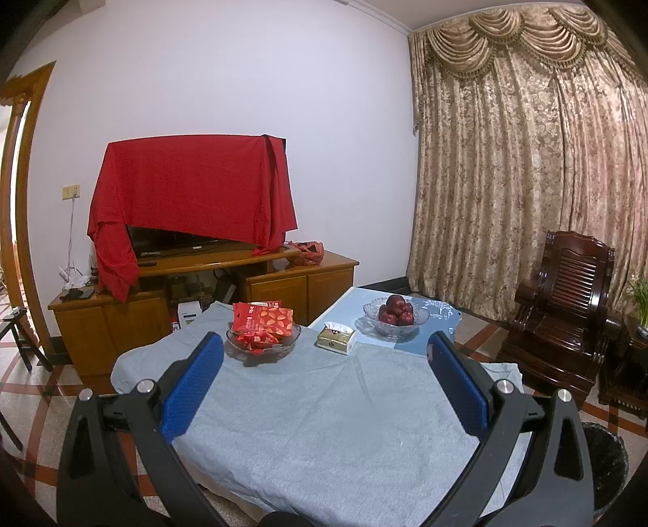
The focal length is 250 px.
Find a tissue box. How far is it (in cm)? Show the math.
Location: (329, 339)
Endpoints: (318, 334), (353, 343)
Size in the image = √((353 - 318)² + (343 - 334)²) = 36 px
Physical size ≈ 12.9 cm
Distance from the camera = focal length · physical size / size in the image = 250 · 12.9 / 36 = 89.6 cm
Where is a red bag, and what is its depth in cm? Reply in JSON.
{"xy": [311, 255], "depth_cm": 166.5}
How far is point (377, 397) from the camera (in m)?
0.62
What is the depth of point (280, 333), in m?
0.81
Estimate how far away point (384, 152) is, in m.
2.35
